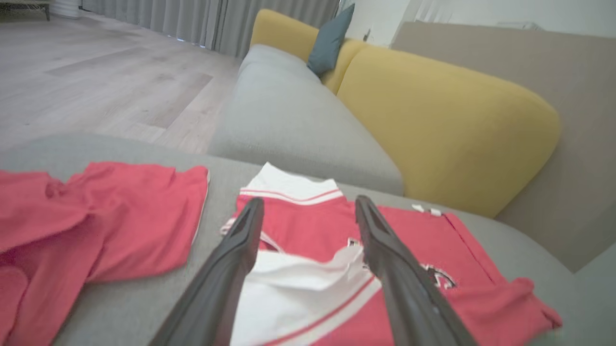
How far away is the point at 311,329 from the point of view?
186 millimetres

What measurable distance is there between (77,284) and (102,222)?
4.4cm

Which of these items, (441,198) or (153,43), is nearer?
(441,198)

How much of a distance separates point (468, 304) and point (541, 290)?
23.4 cm

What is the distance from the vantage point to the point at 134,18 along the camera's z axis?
2784 millimetres

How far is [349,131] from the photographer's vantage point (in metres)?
0.786

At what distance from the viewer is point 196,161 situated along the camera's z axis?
0.361 metres

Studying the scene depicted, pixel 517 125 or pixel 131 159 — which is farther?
pixel 517 125

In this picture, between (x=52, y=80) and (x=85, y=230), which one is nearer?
(x=85, y=230)

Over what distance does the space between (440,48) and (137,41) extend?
264.4 centimetres

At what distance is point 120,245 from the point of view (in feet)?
0.593

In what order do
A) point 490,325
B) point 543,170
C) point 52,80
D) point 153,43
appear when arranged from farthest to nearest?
point 153,43 → point 52,80 → point 543,170 → point 490,325

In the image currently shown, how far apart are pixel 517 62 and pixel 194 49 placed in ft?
10.087

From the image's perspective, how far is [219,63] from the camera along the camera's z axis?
257.3cm

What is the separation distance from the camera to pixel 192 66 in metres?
2.130

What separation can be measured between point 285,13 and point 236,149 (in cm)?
329.3

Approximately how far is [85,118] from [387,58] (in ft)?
4.401

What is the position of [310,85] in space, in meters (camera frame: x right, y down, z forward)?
(0.012, -0.528, 1.259)

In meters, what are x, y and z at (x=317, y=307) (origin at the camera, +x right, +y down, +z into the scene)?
(0.008, 0.105, 0.197)

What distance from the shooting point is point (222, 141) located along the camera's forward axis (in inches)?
21.93

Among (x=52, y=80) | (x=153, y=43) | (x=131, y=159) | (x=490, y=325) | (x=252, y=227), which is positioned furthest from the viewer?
(x=153, y=43)

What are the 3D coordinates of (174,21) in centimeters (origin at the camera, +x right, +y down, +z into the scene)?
(-168.5, -205.2, 287.3)

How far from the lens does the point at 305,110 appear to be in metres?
0.783
